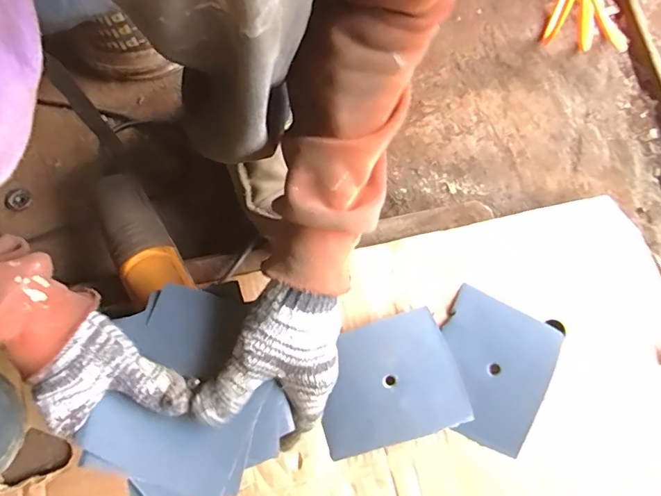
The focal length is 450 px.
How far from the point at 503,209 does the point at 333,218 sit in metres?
0.308

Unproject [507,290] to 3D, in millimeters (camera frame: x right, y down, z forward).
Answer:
(190, 45, 479)

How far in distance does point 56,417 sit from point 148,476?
8.0 cm

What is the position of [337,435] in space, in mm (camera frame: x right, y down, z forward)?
(6, 181, 429)

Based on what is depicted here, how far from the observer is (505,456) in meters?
0.429

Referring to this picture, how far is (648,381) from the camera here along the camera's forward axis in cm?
45.2

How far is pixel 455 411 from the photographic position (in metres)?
0.435

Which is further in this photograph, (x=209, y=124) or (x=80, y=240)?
(x=80, y=240)

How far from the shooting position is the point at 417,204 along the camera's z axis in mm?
540

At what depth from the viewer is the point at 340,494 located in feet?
1.388

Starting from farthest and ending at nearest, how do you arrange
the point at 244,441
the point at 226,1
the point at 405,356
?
the point at 405,356
the point at 244,441
the point at 226,1

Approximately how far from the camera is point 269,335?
331mm

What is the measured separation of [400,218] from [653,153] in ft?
1.098

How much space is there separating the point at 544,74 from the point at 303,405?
520 mm

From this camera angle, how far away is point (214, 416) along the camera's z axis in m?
0.336

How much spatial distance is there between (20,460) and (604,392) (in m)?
0.580

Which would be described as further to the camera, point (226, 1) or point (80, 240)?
point (80, 240)

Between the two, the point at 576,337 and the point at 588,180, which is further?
the point at 588,180

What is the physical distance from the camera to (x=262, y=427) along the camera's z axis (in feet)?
1.151

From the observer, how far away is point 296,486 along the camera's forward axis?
0.425 metres

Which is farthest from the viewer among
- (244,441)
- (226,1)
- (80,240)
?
(80,240)

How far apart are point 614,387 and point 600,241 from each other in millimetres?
156

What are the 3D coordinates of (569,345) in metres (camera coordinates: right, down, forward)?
(0.250, 0.102, 0.465)
